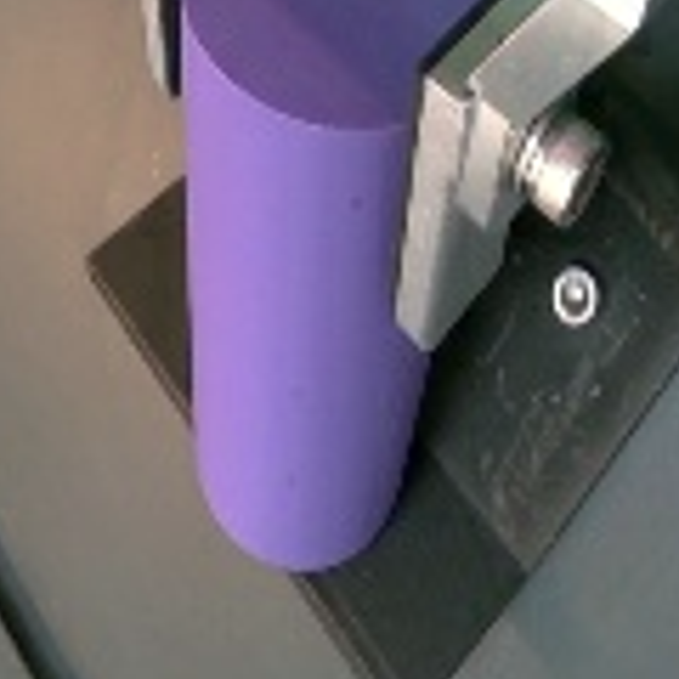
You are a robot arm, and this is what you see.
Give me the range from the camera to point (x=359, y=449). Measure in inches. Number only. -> 6.5
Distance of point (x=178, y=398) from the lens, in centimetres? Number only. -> 21.8
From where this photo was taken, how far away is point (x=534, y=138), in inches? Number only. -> 4.0
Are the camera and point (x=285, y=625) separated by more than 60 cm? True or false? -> False.
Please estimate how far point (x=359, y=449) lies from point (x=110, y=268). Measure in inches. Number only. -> 3.7
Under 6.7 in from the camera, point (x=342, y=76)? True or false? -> True.
